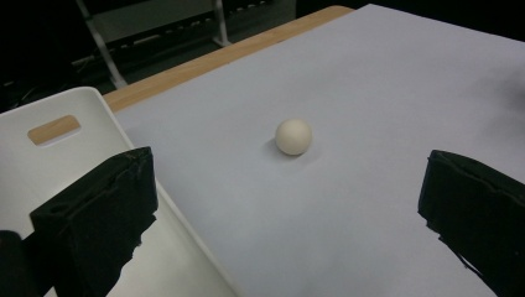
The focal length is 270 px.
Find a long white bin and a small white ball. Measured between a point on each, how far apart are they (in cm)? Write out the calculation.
Long white bin: at (48, 161), depth ≈ 26.2 cm
Small white ball: at (292, 136), depth ≈ 28.0 cm
Gap across the image ≈ 24.2 cm
Depth gap = 28.0 − 26.2 = 1.8 cm
Distance = √(gap across the image² + depth gap²) = √(24.2² + 1.8²) = 24.3 cm
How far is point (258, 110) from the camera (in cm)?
36.5
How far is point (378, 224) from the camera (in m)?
0.238
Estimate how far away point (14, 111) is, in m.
0.227
